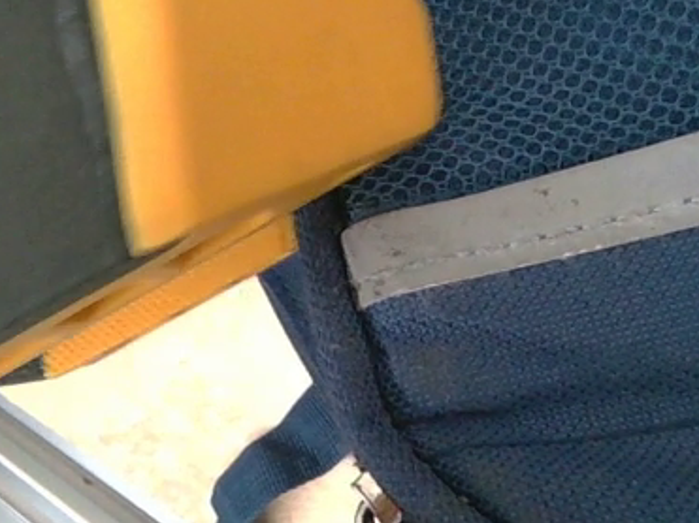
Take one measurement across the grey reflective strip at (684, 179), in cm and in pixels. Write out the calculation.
Real size ≈ 1.1 cm
Opposite edges: (673, 140), (697, 226)
Size in the image = √((697 - 673)² + (226 - 140)²) = 89 px
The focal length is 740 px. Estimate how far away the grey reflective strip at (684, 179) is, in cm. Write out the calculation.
Depth = focal length × real size / size in the image = 740 × 1.1 / 89 = 9.1 cm
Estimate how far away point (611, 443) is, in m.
0.09
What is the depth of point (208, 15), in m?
0.05
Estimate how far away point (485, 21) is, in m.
0.10
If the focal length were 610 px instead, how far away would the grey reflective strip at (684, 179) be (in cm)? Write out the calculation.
Depth = focal length × real size / size in the image = 610 × 1.1 / 89 = 7.5 cm
